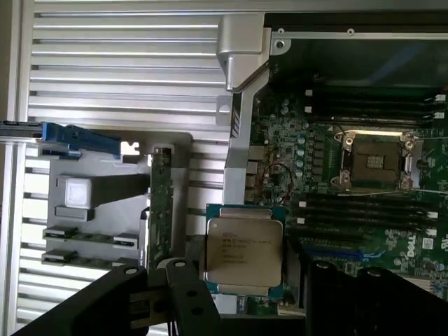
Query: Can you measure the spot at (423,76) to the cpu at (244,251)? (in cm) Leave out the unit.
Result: 28.8
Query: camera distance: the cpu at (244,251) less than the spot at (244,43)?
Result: Yes
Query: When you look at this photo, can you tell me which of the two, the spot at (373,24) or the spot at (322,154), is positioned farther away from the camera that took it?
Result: spot at (322,154)
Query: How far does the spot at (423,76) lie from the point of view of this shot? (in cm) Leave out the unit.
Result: 29.0
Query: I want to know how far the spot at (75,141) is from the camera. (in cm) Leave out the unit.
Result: 27.3
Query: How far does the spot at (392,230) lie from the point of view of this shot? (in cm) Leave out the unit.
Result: 33.6
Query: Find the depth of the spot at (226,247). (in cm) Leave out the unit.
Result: 14.1
